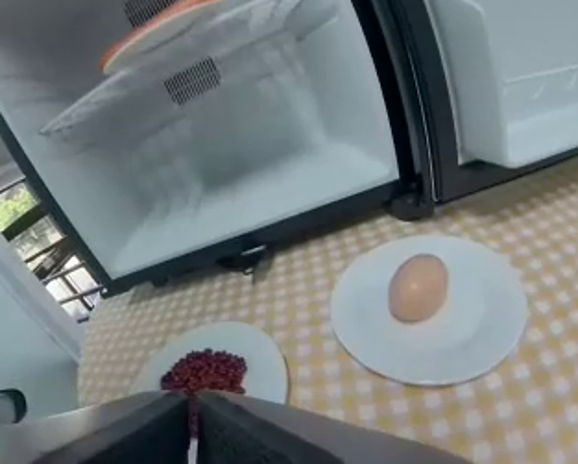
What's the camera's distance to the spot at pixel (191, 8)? about 22.8 cm
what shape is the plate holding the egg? The plate is round.
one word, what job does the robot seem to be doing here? Loading
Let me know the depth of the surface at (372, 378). about 19.2 cm
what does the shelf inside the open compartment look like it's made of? It looks like clear plastic or glass.
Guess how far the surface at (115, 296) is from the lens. about 40.8 cm
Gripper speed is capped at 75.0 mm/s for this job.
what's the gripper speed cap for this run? The gripper speed cap is 75.0 mm/s.
